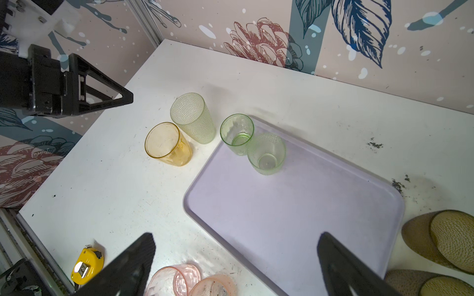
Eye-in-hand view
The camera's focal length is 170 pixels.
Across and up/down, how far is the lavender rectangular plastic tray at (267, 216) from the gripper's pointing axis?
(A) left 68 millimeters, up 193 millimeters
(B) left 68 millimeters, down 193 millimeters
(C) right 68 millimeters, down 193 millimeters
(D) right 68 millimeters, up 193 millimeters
C

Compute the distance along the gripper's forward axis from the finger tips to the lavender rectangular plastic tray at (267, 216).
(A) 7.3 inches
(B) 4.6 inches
A

